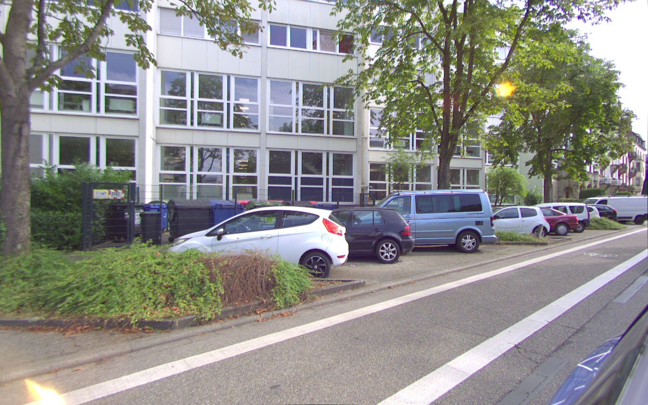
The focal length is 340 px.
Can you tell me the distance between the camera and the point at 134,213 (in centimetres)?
1167

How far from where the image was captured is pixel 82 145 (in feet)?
60.9

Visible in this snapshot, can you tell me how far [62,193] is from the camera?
9.65 m

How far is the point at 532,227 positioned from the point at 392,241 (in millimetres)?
9806

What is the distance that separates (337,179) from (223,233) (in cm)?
1285

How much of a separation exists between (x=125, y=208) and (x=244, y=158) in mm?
10360

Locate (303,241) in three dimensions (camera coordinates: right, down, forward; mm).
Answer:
(-311, 811, 6602)

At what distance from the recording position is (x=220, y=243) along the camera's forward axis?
667 cm

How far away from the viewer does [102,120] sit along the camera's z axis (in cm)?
1477

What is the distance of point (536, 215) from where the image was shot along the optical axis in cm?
1490

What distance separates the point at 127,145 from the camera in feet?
59.9

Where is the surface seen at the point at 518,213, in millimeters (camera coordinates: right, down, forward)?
(9152, 634, 15380)

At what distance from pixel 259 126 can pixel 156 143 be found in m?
5.23

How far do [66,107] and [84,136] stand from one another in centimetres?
214

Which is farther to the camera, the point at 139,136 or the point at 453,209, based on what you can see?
the point at 139,136

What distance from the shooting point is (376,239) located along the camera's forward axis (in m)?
8.71

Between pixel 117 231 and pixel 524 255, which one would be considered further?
pixel 117 231

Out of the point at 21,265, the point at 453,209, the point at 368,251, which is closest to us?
the point at 21,265

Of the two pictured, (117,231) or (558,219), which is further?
(558,219)

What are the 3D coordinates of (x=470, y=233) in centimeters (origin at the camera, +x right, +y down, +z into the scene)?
(476, 105, 1057)

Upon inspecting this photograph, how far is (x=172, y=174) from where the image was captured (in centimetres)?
1746

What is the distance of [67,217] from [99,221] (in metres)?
1.31

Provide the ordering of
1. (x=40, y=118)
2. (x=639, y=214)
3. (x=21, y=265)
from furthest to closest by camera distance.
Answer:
(x=639, y=214) > (x=40, y=118) > (x=21, y=265)
